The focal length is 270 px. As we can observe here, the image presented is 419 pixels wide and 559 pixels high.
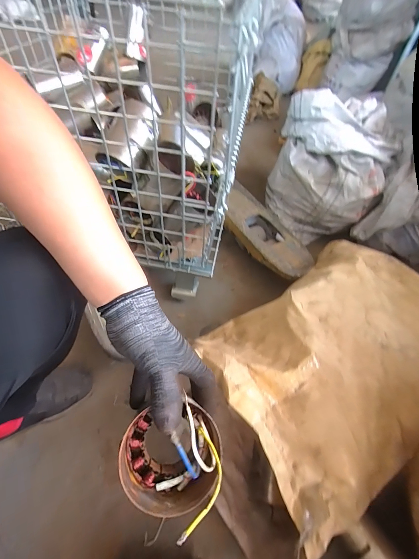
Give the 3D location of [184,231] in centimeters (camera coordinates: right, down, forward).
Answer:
(-5.8, -11.4, 64.4)

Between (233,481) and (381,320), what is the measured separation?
43.5 cm

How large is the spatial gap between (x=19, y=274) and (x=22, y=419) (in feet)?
1.376

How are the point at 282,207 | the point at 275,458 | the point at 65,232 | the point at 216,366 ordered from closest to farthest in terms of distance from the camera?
1. the point at 65,232
2. the point at 275,458
3. the point at 216,366
4. the point at 282,207

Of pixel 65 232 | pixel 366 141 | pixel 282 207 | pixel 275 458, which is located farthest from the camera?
pixel 282 207

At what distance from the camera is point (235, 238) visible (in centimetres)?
96.0

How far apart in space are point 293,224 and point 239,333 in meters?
0.596

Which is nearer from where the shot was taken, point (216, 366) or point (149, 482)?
point (149, 482)

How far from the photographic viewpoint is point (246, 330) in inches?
21.41

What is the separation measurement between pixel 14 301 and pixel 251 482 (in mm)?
529

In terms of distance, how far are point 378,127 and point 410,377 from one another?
848mm

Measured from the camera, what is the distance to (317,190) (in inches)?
34.11

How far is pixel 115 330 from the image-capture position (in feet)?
0.940

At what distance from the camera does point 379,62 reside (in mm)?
1574

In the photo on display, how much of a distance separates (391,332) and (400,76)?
52.37 inches

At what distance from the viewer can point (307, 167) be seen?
883 millimetres

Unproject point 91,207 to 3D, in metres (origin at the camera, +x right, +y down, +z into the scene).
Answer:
(-0.122, -0.074, 0.280)

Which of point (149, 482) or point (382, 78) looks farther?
point (382, 78)

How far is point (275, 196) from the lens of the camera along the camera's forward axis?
1014 millimetres

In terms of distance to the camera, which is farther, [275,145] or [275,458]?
[275,145]

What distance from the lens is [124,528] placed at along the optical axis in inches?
20.16

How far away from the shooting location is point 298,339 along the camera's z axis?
447 mm

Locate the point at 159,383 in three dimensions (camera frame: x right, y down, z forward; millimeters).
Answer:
(-46, 95, 248)
